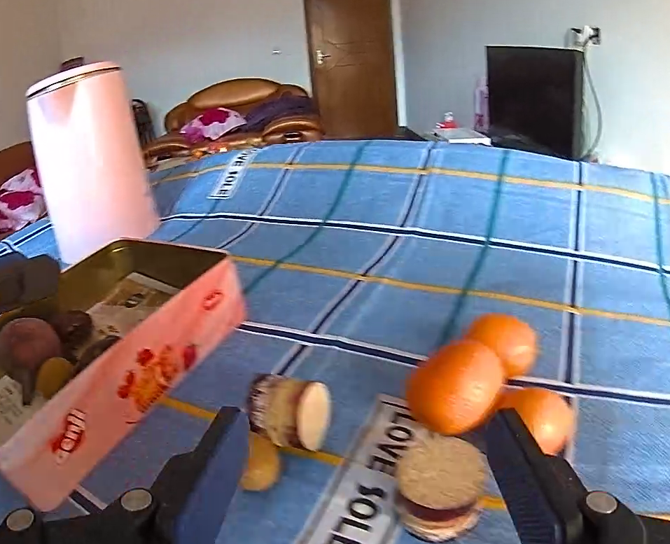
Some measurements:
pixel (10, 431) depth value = 0.207 m
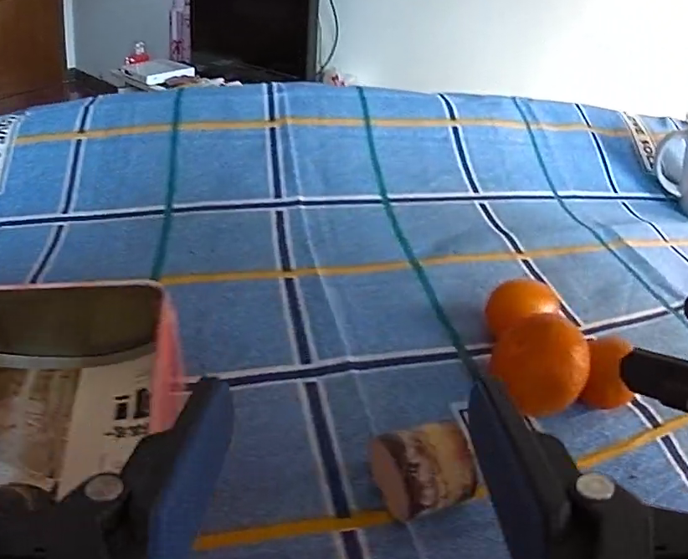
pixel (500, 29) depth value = 1.222 m
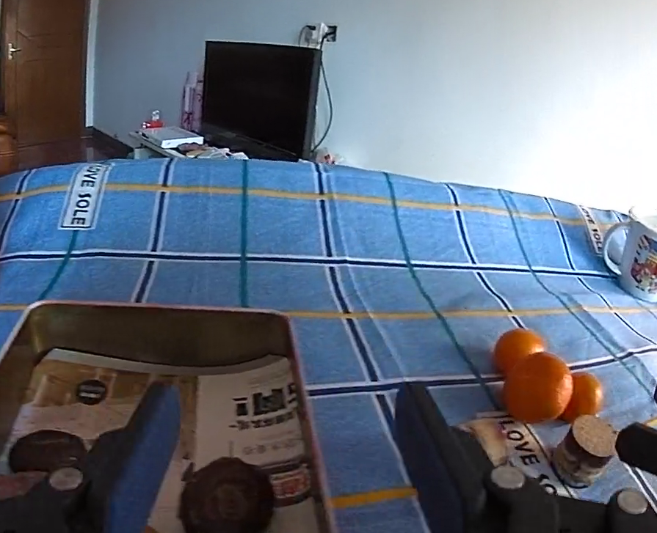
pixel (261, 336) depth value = 0.251 m
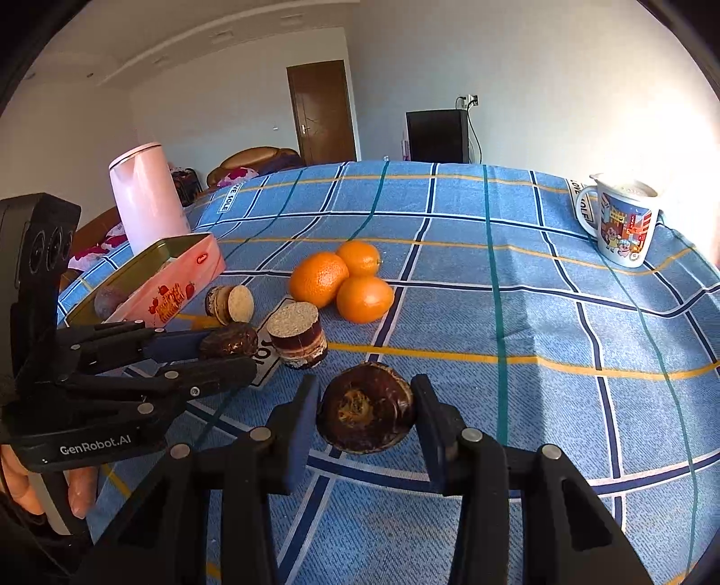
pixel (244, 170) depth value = 3.029 m
